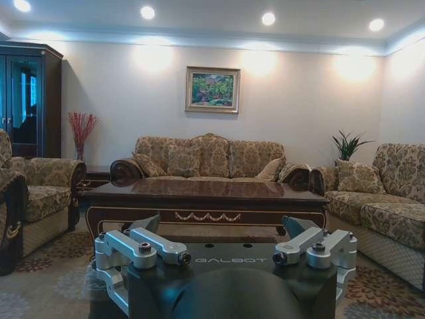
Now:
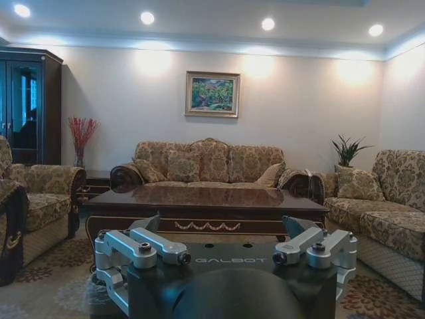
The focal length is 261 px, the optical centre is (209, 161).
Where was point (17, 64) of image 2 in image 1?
[17, 58]
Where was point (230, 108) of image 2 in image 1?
[230, 104]
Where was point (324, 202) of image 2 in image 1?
[324, 195]
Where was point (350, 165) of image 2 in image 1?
[350, 160]
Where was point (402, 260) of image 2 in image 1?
[402, 250]
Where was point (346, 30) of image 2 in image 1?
[346, 24]
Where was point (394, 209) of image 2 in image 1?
[394, 201]
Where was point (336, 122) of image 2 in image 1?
[336, 118]
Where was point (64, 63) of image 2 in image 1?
[64, 58]
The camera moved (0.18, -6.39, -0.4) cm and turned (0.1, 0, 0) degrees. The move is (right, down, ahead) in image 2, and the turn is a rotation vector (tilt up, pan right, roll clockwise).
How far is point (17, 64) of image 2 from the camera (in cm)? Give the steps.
Match in image 1: (17, 58)
Lens distortion: small
Without the rotation = (17, 58) rotated by (-0.1, 0, 0) degrees = (17, 59)
Parallax in y = 59 − 64 = -5 px, too small to triangulate
Estimated depth ≈ 331.8 cm
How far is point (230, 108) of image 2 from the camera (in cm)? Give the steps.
Match in image 1: (230, 104)
Lens distortion: small
Without the rotation = (230, 104) rotated by (-0.1, 0, 0) degrees = (230, 104)
Parallax in y = 104 − 108 = -4 px, too small to triangulate
Estimated depth ≈ 385.2 cm
